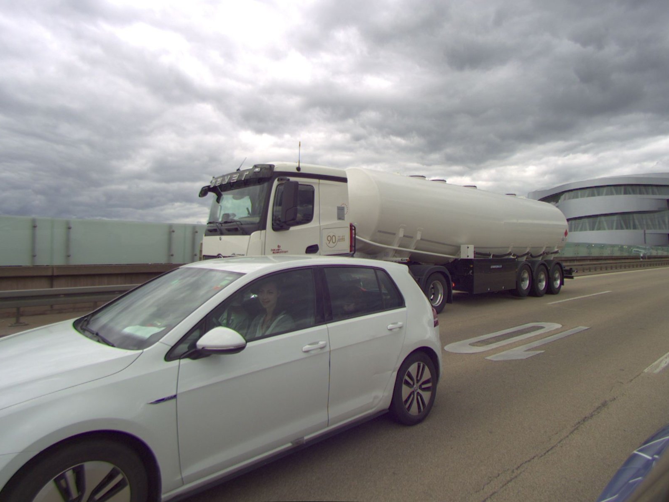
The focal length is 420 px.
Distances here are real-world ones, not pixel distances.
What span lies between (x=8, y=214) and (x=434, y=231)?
940 cm

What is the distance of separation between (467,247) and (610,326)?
3.61 meters

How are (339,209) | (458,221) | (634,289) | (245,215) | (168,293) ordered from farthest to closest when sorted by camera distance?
(634,289) > (458,221) > (339,209) > (245,215) > (168,293)

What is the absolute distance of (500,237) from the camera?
12.3 m

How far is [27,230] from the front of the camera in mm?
8413

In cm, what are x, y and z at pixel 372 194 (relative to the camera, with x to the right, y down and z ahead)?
(85, -122, 934)

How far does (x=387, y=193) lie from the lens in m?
9.28

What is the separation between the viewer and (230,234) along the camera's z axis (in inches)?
306

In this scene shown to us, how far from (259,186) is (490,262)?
6.73m

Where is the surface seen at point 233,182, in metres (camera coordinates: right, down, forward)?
(-1.99, -1.29, 8.04)

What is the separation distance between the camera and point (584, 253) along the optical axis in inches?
1268

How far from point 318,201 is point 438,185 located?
4.38m

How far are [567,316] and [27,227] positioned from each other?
39.5 ft

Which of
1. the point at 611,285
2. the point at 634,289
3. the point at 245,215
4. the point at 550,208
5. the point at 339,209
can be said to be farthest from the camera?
the point at 611,285

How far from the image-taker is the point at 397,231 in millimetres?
9627

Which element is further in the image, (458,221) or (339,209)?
(458,221)

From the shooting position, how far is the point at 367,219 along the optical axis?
9.43 metres

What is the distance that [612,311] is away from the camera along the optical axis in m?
10.6

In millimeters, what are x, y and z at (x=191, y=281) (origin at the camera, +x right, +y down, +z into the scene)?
(-1298, 264, 3701)

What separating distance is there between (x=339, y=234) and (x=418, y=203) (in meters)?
2.79

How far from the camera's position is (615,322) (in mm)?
8961

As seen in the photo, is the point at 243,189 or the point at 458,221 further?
the point at 458,221
